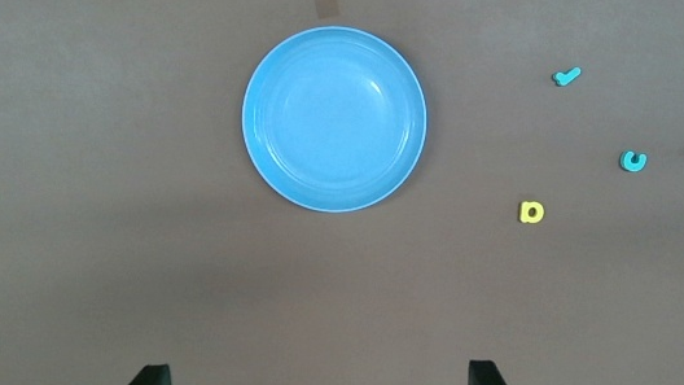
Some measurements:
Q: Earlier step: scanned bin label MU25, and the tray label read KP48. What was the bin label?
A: MU25
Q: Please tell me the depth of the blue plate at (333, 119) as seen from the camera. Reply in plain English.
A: Roughly 55.5 centimetres from the viewpoint.
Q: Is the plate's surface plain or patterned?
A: Plain and glossy
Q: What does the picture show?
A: A blue plate and three small colourful letter-shaped pieces on a grey-brown surface, with dark gripper tips at the bottom edge.
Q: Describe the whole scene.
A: A round blue plate sits near the top centre of a plain grey-brown surface. To its right are three small letter-shaped pieces, two turquoise and one yellow. Two dark gripper tips show at the bottom edge.
